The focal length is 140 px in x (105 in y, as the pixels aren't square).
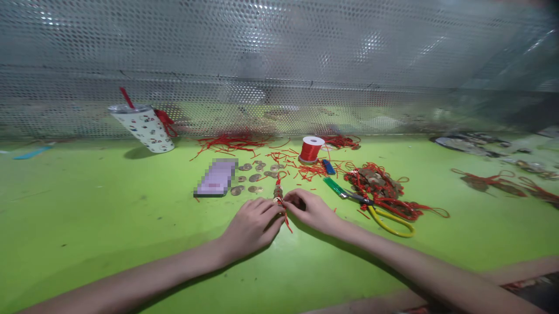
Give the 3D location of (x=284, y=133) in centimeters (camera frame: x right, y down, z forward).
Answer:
(1.2, -14.1, 62.9)

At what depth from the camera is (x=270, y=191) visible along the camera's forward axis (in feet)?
1.166

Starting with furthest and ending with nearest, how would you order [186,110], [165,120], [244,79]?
1. [186,110]
2. [244,79]
3. [165,120]

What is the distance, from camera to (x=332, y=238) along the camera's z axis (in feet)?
0.790

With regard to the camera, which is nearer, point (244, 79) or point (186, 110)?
point (244, 79)

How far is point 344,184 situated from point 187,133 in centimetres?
72.0

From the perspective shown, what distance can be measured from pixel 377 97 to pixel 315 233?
741 millimetres

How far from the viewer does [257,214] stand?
0.785ft

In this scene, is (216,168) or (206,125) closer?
(216,168)

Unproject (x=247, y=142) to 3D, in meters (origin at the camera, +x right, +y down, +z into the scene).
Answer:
(-0.135, -0.075, 0.549)

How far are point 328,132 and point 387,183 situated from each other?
1.304ft

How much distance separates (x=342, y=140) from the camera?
59.8 cm

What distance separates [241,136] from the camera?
585mm

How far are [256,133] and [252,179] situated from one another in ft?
0.998

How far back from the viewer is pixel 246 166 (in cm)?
43.0

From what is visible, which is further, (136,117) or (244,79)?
(244,79)

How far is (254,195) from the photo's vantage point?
0.341 meters

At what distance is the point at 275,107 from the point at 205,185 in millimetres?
660

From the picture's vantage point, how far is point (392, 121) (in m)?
0.856

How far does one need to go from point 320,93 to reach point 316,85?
75mm

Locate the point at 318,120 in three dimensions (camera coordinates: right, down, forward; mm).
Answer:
(237, -307, 879)

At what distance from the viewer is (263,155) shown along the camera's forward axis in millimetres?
491

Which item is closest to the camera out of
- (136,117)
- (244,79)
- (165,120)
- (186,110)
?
(136,117)
